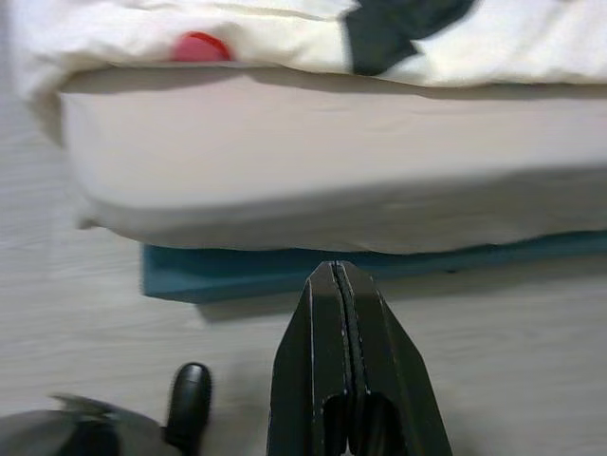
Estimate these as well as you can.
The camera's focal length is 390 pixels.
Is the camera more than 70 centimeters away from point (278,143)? no
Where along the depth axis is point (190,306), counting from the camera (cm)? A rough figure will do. Close to 75 centimeters.
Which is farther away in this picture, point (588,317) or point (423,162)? Looks like point (588,317).
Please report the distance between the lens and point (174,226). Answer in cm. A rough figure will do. About 38 centimeters.
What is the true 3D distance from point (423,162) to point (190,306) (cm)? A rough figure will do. Looks like 56 centimeters.
